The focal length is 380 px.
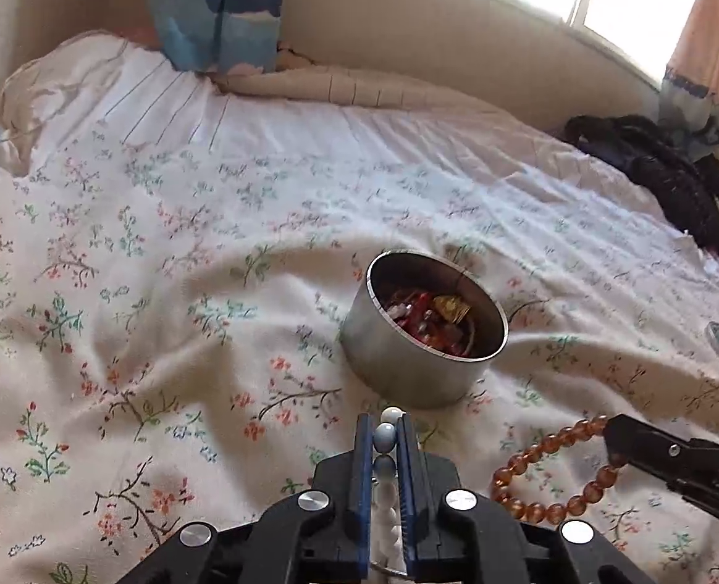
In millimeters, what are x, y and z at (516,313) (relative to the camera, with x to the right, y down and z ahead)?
(129, 16, 295)

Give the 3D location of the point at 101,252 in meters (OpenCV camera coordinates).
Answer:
(-0.202, -0.036, 0.249)

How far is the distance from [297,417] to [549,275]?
10.48 inches

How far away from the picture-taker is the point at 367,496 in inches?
3.14

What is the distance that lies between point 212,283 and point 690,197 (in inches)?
42.84

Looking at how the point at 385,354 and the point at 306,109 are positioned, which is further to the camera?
the point at 306,109

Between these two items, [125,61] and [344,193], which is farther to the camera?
[125,61]

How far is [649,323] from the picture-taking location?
32.8 centimetres

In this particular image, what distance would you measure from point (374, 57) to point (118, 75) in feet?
2.235

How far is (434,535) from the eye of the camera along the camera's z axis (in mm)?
68

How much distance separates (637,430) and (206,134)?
64.9cm

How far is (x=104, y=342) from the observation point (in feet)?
0.699

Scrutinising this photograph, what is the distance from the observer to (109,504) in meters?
0.119

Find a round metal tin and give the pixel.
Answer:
(424, 336)

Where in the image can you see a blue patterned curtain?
(221,3)

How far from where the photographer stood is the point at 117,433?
170 millimetres

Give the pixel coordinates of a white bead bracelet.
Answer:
[386,441]

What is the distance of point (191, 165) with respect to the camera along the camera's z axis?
0.420m

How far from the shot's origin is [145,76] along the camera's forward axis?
1.795 feet

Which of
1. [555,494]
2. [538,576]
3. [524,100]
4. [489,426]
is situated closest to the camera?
[538,576]
